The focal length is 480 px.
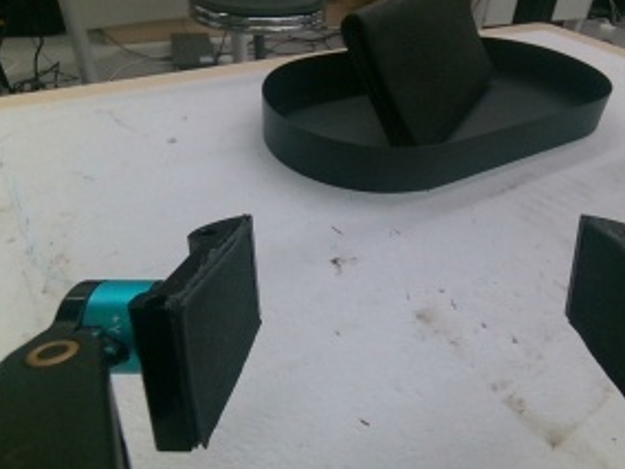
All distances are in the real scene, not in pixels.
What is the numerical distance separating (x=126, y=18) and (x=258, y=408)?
1790mm

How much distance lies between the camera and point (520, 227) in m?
0.256

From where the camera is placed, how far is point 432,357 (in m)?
0.187

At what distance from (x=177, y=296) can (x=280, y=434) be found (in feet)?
0.345

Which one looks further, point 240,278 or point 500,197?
point 500,197

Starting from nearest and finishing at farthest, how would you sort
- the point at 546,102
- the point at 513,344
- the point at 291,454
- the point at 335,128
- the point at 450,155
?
the point at 291,454
the point at 513,344
the point at 450,155
the point at 335,128
the point at 546,102

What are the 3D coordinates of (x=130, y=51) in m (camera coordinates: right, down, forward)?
(-0.788, -0.803, 2.219)

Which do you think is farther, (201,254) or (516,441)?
(516,441)

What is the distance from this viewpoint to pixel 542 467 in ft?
0.495

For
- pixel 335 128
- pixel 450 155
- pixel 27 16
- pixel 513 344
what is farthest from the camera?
pixel 27 16

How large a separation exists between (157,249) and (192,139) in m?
0.113

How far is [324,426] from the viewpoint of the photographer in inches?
6.51

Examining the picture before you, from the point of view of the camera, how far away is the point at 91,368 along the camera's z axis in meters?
0.067

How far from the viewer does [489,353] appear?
0.618 ft

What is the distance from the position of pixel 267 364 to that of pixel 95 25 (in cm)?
175.6

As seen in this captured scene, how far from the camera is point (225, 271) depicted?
0.091 metres

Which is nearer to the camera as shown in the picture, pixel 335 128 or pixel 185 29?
pixel 335 128

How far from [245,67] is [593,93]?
30.8 cm

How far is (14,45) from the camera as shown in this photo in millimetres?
2234

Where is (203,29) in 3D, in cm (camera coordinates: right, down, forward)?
(-49.9, -95.4, 231.6)

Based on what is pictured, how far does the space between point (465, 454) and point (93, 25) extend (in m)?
1.819

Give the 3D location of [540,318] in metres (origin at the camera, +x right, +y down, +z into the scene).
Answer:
(0.102, 0.038, 0.203)

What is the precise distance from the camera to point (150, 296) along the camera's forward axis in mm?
77
